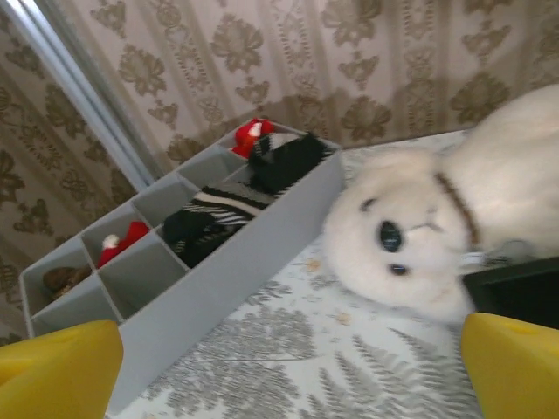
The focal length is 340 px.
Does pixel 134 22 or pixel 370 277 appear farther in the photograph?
pixel 134 22

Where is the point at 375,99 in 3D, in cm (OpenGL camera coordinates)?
(12.2, 14.6, -44.7)

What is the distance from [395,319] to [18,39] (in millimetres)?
508

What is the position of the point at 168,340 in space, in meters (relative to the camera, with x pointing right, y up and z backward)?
(-0.095, -0.108, -0.282)

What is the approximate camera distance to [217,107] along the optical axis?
1.595 ft

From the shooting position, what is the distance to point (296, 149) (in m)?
0.350

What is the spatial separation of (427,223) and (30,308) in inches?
13.17

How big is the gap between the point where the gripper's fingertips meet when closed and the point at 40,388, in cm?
5.7

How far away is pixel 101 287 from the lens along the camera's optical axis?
11.17 inches

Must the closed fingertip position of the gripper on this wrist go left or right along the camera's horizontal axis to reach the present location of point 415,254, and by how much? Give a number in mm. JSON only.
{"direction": "right", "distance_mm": 85}

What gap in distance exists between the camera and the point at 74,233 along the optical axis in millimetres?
436

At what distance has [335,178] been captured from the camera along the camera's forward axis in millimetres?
346

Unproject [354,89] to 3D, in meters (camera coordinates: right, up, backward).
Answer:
(0.093, 0.157, -0.442)

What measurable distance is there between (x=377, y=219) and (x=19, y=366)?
205mm

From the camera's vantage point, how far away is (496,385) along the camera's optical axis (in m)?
0.079

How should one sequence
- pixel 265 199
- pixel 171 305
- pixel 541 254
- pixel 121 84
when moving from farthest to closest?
pixel 121 84
pixel 265 199
pixel 171 305
pixel 541 254

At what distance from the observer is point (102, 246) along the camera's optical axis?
351 mm

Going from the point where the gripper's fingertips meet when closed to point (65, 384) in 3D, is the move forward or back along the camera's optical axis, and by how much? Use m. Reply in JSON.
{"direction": "back", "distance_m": 0.020}

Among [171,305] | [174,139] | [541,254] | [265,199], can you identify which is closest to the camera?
[541,254]

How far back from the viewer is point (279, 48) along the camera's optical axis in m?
0.419

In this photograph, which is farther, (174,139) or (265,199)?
(174,139)

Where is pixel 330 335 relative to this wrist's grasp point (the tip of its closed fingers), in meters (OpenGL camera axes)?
(0.038, -0.070, -0.189)

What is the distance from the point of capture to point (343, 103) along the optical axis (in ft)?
1.500

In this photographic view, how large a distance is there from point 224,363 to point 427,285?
17.9 centimetres

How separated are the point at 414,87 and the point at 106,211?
1.496 ft

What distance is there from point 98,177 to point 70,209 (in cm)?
6.9

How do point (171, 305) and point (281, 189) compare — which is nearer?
point (171, 305)
